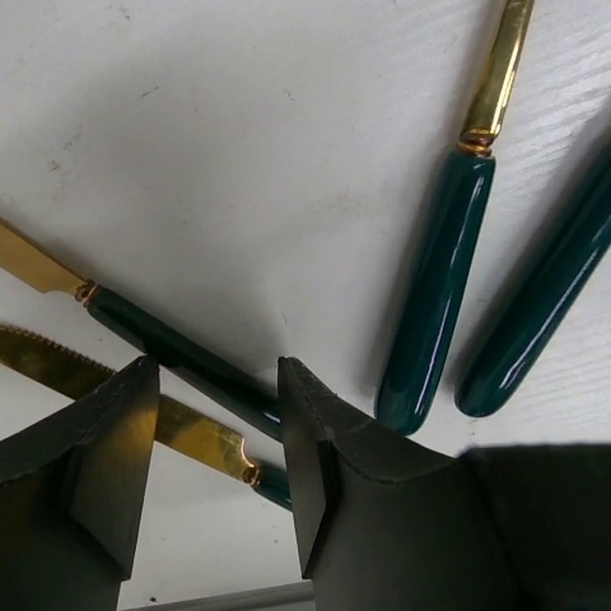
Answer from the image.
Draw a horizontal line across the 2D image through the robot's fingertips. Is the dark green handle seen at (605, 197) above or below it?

Above.

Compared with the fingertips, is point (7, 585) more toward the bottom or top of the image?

Bottom.

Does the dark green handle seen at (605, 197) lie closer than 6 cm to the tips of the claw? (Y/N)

N.

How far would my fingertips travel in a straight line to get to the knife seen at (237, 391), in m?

~0.013 m.

